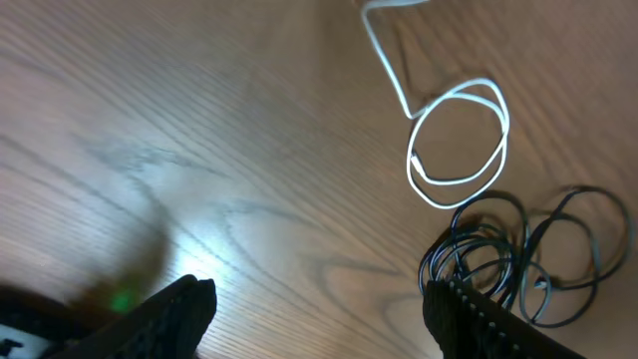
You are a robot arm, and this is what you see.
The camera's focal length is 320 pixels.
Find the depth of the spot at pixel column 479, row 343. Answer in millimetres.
73 millimetres
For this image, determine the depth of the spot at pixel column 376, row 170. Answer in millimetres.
315 millimetres
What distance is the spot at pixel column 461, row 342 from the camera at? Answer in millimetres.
82 millimetres
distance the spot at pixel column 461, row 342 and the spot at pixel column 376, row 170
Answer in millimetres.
240 millimetres
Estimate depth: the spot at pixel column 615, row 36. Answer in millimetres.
317 millimetres
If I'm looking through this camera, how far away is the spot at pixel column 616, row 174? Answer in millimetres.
370 millimetres
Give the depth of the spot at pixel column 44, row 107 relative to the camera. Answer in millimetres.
250 millimetres
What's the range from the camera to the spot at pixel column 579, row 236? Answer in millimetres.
390 millimetres
